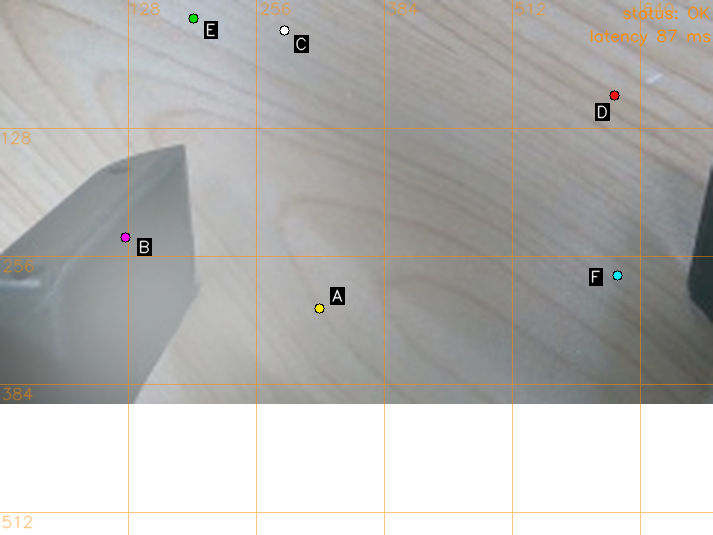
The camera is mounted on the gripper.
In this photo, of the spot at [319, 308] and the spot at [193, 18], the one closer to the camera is the spot at [319, 308].
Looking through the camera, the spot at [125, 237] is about 7.3 cm away.
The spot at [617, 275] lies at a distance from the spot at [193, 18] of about 9.1 cm.
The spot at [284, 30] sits 12.4 cm from the camera.
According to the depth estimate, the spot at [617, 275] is 10.1 cm from the camera.
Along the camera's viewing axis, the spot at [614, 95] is 11.5 cm out.
